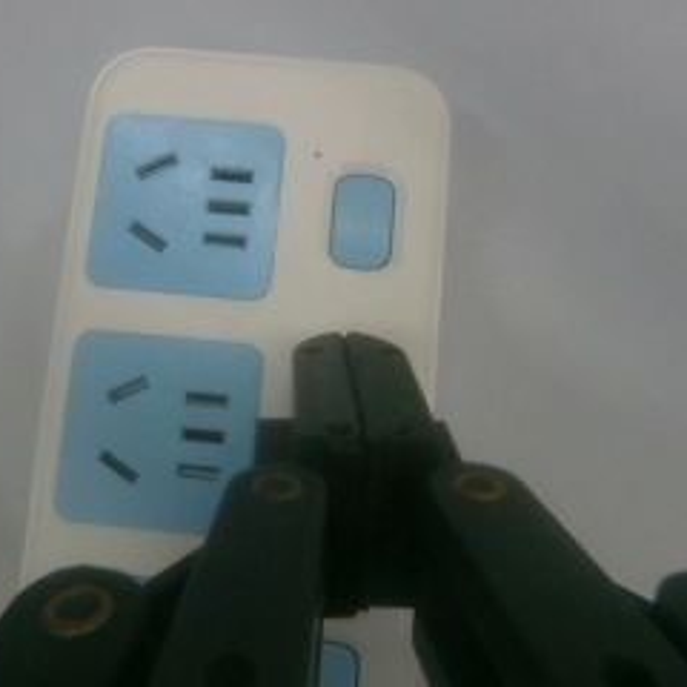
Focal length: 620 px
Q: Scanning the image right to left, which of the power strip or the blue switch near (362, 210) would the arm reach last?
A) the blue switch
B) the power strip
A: B
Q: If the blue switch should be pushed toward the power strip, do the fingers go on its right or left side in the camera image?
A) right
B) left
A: A
